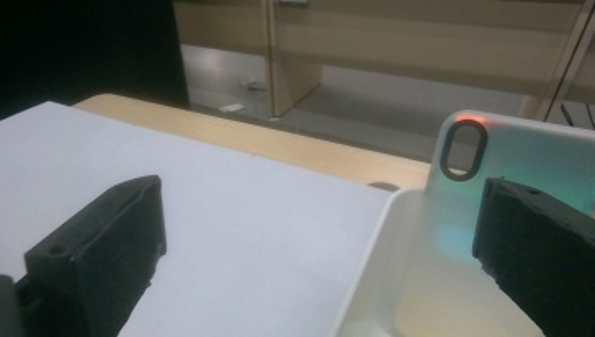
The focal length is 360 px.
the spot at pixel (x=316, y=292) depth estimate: 0.27 m
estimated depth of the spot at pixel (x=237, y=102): 2.11 m
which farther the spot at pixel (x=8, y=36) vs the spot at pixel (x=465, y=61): the spot at pixel (x=465, y=61)
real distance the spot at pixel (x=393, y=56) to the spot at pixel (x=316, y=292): 1.43 m
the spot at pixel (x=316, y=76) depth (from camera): 2.22 m
